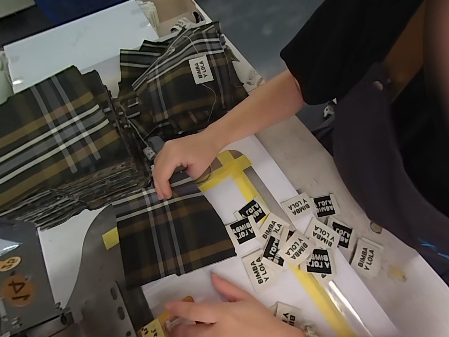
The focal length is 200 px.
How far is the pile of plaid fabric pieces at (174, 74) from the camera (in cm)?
39.9
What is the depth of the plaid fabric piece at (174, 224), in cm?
29.3
